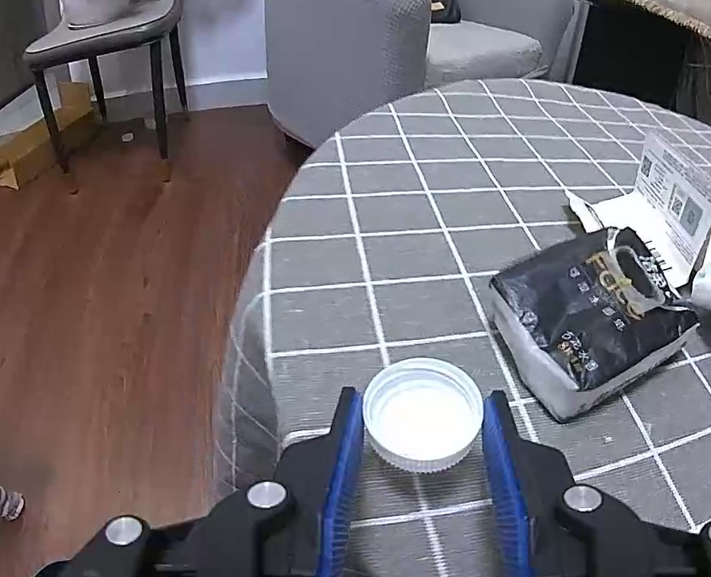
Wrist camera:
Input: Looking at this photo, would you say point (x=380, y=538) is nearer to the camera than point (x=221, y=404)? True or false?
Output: true
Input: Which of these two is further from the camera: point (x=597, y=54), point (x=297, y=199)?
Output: point (x=597, y=54)
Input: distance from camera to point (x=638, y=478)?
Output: 13.0 cm
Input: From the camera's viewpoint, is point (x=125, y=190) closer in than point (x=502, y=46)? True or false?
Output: false
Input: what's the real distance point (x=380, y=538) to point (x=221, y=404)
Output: 16.8 cm
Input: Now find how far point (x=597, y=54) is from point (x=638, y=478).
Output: 160.6 cm
